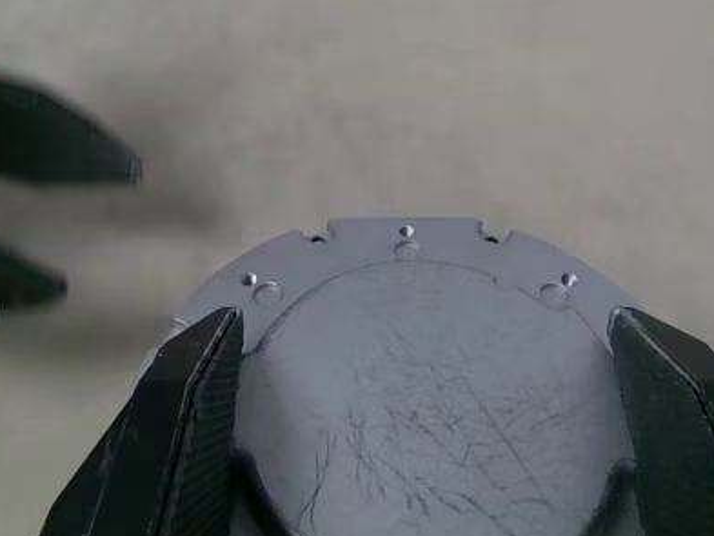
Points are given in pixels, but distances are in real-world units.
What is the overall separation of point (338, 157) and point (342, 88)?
0.030 meters

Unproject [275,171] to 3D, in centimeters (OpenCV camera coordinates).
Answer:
(-2.2, -2.6, 19.1)

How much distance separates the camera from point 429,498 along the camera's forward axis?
9.1cm

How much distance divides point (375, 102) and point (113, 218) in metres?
0.079

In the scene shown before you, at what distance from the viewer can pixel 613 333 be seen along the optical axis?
0.104 meters

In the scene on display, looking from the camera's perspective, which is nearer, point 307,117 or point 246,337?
point 246,337

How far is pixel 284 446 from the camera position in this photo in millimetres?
96

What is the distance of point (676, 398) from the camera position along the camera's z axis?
0.083 meters

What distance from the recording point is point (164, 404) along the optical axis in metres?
0.079

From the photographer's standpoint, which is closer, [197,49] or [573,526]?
[573,526]

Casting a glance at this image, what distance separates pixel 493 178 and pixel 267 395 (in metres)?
0.099

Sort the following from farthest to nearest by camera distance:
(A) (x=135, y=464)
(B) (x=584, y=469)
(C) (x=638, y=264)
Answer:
(C) (x=638, y=264), (B) (x=584, y=469), (A) (x=135, y=464)

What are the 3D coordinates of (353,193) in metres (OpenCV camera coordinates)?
(-0.001, -0.019, 0.182)

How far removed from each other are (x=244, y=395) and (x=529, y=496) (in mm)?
40

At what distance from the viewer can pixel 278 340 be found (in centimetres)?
10.6

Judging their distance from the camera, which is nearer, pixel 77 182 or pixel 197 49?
pixel 77 182

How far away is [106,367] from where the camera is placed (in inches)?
6.11

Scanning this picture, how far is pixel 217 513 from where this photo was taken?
8.5 cm

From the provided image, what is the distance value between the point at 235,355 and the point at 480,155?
106mm

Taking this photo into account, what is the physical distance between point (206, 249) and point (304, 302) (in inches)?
2.79

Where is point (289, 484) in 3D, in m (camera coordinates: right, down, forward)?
(-0.009, 0.027, 0.092)

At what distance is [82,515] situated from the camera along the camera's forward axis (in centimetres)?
6.7

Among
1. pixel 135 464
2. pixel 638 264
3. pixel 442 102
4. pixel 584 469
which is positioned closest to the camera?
pixel 135 464
